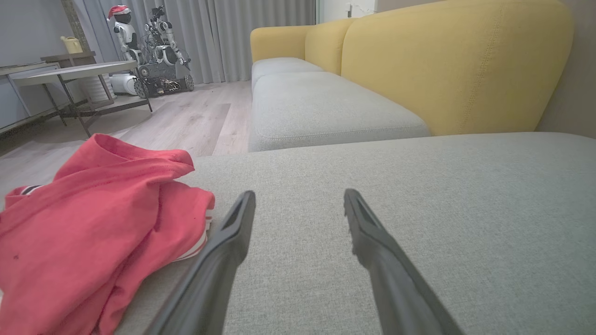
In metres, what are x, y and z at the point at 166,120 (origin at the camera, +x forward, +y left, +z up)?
(1.913, 1.123, 0.483)

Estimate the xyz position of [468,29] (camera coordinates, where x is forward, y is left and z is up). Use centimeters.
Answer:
(59.2, -46.2, 40.3)

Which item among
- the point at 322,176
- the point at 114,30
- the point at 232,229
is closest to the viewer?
the point at 232,229

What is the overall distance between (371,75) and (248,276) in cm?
118.2

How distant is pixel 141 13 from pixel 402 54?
3.644 meters

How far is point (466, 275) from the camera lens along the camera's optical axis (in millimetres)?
212

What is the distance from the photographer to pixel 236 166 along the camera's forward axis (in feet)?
1.365

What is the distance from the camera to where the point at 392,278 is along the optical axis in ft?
0.212

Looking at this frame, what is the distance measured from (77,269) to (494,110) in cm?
89.9

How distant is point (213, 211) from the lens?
30.3 centimetres

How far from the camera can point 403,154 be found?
41.6 cm

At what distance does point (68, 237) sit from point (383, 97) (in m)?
1.007

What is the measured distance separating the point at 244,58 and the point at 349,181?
3.634m

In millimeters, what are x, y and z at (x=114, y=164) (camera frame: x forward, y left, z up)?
(201, 167, 11)

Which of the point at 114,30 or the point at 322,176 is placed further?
the point at 114,30

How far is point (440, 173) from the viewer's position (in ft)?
1.145

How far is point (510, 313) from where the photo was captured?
0.184 metres

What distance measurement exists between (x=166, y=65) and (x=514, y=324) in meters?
3.581

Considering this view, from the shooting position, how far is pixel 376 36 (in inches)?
41.84

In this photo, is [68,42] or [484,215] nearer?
[484,215]

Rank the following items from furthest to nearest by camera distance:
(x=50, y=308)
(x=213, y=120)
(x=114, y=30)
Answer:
(x=114, y=30) > (x=213, y=120) > (x=50, y=308)

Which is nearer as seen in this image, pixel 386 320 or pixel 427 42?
pixel 386 320

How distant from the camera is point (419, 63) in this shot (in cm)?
78.1
